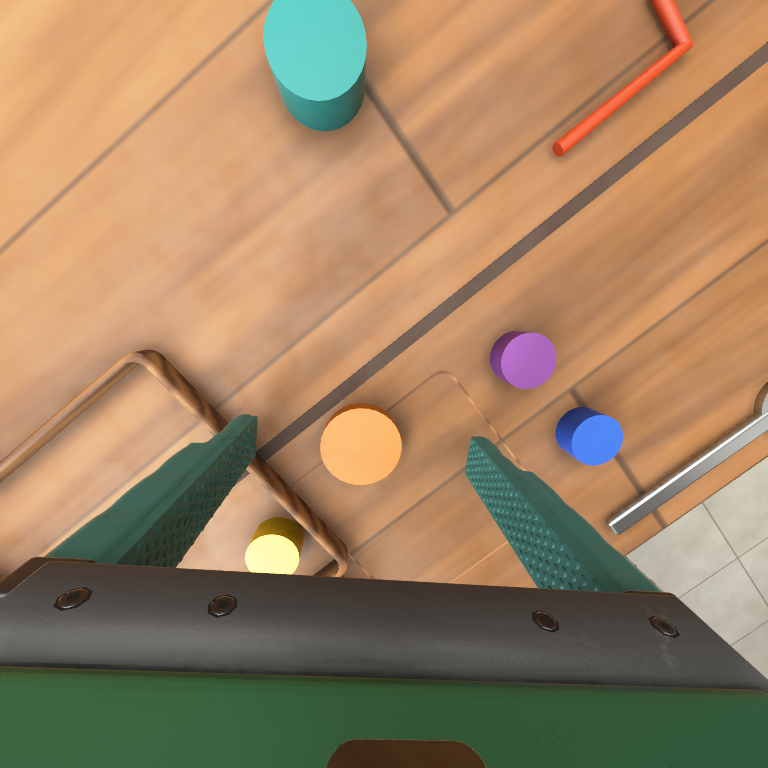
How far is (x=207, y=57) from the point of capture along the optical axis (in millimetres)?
176

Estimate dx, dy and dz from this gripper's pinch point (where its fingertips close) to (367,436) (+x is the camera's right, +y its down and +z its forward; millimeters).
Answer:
(1, -5, 5)

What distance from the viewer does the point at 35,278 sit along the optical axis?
19.1 cm

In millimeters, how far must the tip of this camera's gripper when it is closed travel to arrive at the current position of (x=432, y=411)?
48

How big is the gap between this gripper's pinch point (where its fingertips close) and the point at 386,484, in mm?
40

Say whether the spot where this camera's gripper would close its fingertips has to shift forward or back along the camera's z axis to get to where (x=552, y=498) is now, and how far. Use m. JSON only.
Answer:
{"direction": "back", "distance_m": 0.064}

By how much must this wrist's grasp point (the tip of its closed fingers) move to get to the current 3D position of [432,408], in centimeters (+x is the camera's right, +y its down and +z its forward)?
(4.1, -2.0, 1.6)

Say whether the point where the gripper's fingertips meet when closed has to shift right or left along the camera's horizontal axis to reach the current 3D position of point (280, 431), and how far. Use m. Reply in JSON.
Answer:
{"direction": "left", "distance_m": 0.052}

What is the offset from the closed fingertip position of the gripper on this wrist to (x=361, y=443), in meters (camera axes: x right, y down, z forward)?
(-0.002, 0.000, 0.005)

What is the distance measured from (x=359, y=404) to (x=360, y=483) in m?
0.05

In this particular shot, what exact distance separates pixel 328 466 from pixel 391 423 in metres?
0.04

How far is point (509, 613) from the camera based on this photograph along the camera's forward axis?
6.8cm

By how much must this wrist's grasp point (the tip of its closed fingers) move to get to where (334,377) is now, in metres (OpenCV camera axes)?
(-0.019, -0.039, 0.008)

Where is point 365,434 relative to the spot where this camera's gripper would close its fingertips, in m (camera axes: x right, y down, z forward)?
(0.000, -0.006, 0.004)

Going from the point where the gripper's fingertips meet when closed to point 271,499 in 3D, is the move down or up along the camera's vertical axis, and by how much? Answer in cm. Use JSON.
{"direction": "down", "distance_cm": 3.8}

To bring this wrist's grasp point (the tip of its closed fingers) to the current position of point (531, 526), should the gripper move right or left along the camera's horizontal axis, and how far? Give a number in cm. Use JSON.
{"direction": "right", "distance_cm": 6.5}

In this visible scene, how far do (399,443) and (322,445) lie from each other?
0.04 m

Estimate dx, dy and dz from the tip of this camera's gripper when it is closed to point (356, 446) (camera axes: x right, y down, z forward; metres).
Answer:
(-0.005, 0.001, 0.005)

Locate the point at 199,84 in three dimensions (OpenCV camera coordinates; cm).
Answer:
(-9.2, -14.9, 17.8)

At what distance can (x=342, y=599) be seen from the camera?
6.6 cm
